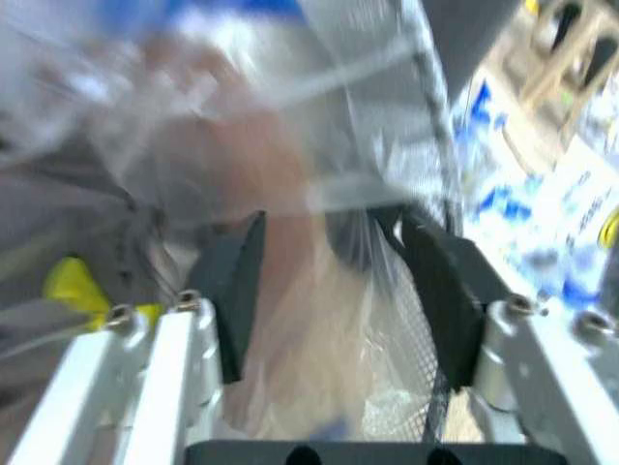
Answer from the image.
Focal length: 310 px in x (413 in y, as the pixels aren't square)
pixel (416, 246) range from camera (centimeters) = 11.9
